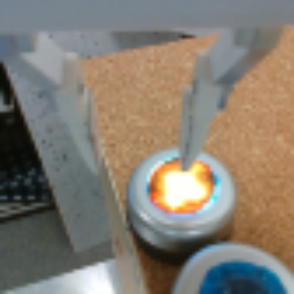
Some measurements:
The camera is two hundred nineteen millimetres above the work surface.
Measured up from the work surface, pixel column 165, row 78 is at zero millimetres.
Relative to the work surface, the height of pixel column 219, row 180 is thirty-eight millimetres.
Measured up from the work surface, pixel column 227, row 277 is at forty-five millimetres.
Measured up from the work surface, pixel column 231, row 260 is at forty-two millimetres.
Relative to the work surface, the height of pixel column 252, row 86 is zero millimetres.
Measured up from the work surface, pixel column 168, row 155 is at forty millimetres.
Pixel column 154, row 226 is thirty-four millimetres above the work surface.
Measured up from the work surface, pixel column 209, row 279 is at forty-four millimetres.
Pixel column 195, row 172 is forty-three millimetres above the work surface.
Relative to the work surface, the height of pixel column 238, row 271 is forty-four millimetres.
